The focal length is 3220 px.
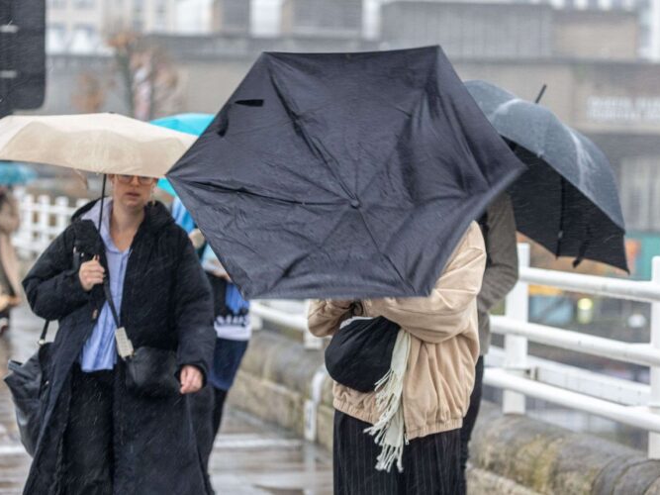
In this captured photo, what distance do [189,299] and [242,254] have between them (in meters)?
3.21

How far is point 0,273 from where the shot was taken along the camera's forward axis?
32.0 metres

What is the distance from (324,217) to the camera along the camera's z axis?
29.0 ft

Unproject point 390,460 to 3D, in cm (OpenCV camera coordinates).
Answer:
(18, 63, 946)

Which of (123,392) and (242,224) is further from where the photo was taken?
(123,392)

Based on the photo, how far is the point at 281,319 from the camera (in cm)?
2139

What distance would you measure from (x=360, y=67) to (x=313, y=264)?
901mm

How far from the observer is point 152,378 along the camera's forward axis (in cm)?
1156

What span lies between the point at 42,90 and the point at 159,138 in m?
2.61

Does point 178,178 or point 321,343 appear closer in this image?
point 178,178

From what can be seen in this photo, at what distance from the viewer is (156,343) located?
11846mm

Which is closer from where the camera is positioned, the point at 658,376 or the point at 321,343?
the point at 658,376

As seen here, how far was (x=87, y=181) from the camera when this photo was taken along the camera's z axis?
12913 millimetres

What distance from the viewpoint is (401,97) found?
919 cm

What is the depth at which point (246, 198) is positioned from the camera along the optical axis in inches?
356

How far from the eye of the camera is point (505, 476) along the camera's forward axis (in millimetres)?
14517

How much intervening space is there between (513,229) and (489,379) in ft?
11.1

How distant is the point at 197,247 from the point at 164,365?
376 cm

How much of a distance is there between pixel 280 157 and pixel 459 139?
1.68 ft

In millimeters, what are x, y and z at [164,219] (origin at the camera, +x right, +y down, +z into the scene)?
(-613, -105, 11947)

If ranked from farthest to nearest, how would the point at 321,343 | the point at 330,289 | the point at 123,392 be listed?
the point at 321,343 → the point at 123,392 → the point at 330,289

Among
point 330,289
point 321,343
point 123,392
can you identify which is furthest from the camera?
point 321,343

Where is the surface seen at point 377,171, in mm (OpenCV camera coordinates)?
(132, -210, 8963)
